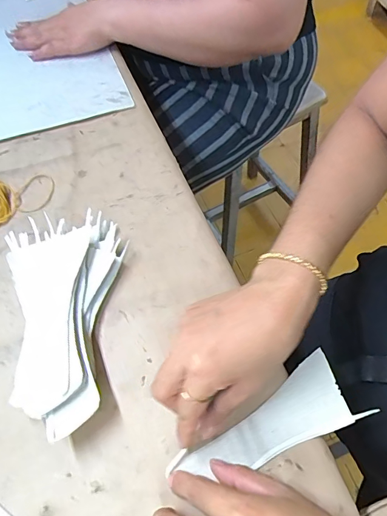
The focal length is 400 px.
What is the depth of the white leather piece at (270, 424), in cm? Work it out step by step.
Edge pixels: (167, 471), (340, 389)
Real size ≈ 15.2 cm
Apparent size = √((340 - 167)² + (471 - 389)²) = 191 px
Distance = focal length × real size / apparent size = 400 × 15.2 / 191 = 31.8 cm
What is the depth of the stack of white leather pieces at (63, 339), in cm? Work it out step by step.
Edge pixels: (47, 216), (52, 443)
Real size ≈ 20.0 cm
Apparent size = √((52 - 47)² + (443 - 216)²) = 227 px
Distance = focal length × real size / apparent size = 400 × 20.0 / 227 = 35.2 cm
